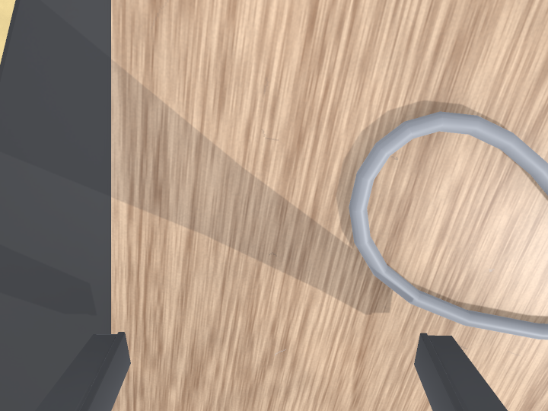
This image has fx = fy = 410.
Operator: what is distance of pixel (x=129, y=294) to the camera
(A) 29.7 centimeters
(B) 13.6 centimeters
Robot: (B) 13.6 centimeters
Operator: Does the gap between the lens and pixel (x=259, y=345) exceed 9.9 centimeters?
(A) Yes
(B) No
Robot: (A) Yes
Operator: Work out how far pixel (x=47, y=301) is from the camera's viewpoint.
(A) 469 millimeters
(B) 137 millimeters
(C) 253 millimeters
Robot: (B) 137 millimeters
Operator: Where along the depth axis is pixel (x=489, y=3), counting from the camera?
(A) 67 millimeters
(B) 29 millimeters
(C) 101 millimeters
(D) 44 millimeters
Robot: (C) 101 millimeters
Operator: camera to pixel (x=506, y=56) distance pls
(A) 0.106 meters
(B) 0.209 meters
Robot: (A) 0.106 meters
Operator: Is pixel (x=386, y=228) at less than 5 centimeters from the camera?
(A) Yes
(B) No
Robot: (B) No
